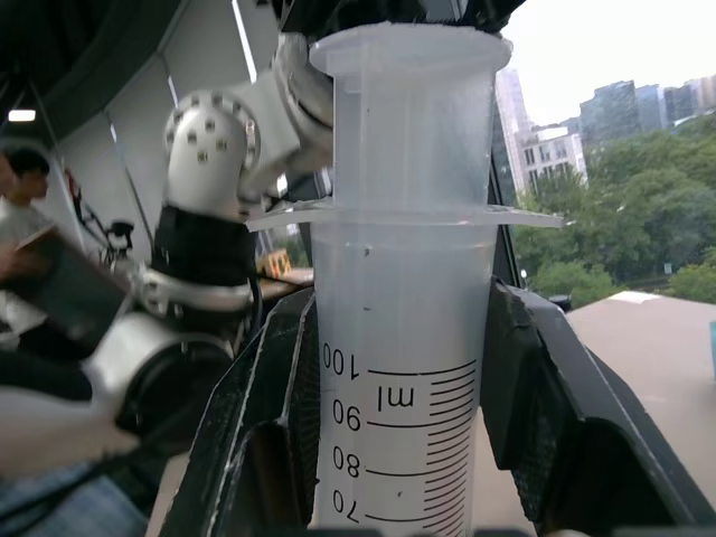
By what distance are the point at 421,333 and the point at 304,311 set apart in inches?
0.83

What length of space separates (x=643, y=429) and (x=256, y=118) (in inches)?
8.56

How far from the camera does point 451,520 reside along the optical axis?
0.09 m

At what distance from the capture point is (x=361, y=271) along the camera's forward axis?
0.251 feet

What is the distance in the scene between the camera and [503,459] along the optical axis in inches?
2.93

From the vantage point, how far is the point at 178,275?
0.819ft

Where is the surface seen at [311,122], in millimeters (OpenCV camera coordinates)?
(-21, -75, 226)

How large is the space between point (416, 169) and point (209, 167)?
0.587 ft

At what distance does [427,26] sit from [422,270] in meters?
0.04

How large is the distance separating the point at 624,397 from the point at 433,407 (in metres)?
0.03

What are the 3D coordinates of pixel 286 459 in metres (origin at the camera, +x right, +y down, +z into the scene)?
(-0.009, 0.027, 0.061)

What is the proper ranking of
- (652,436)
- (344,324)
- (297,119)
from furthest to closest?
1. (297,119)
2. (344,324)
3. (652,436)

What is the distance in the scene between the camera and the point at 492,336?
81 millimetres

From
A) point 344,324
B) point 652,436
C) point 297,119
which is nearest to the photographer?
point 652,436

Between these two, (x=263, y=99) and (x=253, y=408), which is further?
(x=263, y=99)

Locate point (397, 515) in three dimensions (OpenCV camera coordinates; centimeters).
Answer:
(0.9, 4.8, 8.4)

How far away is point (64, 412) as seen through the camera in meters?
0.22

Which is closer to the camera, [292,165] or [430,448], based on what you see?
[430,448]

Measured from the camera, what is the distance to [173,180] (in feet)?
0.77

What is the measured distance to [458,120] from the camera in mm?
76

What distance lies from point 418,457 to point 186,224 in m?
0.20

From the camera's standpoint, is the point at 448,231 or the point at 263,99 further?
the point at 263,99

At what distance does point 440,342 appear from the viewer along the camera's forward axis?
78 millimetres
